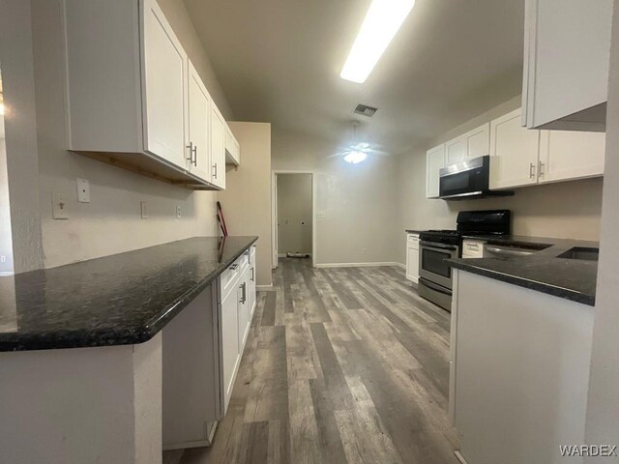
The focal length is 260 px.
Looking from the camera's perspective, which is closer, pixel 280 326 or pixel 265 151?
pixel 280 326

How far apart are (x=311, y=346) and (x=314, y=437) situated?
3.14 feet

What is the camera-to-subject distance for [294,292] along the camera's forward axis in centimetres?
402

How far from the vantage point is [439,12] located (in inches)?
80.7

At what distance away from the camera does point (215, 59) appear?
307 centimetres

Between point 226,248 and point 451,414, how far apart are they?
166 centimetres

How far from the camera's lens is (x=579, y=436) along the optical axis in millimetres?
739

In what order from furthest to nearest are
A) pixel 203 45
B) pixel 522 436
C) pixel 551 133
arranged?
pixel 203 45 → pixel 551 133 → pixel 522 436

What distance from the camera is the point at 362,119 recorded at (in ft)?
14.3

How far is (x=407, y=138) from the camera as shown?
4.94m

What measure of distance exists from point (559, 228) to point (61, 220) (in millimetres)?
3824

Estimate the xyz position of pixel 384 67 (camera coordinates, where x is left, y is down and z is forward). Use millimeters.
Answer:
(-812, -1787, 2814)

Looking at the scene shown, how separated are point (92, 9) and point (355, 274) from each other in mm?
4882

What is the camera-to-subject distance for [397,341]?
94.3 inches

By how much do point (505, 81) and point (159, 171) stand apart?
3.43 metres

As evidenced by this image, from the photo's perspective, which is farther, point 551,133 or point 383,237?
point 383,237

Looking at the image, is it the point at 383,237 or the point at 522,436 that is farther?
the point at 383,237

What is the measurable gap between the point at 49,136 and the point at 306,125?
177 inches

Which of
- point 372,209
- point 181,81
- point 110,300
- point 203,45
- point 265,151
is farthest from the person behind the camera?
point 372,209

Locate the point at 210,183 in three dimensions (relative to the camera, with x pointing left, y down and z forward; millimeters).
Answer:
(863, -425, 2260)

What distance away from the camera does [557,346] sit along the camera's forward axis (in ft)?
2.64

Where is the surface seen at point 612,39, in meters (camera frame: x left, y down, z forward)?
(-0.70, -0.45, 0.60)

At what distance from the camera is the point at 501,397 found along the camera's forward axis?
997 millimetres
